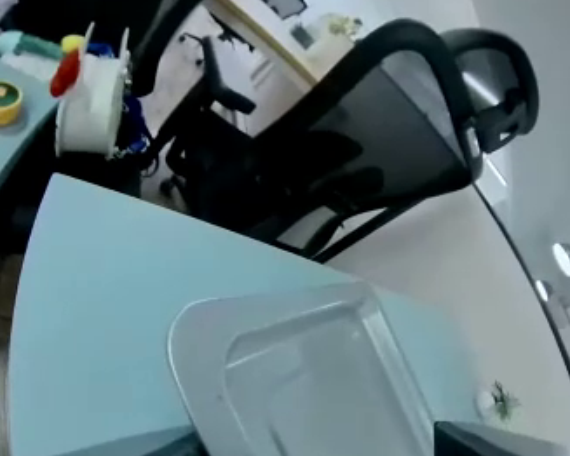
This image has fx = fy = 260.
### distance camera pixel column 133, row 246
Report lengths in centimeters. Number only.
12

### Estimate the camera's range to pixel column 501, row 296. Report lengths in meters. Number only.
0.54

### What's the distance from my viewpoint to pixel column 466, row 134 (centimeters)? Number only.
44

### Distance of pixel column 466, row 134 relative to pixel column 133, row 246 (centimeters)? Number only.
56

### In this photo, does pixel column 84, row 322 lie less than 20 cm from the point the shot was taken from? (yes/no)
yes

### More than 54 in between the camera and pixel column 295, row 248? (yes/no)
no

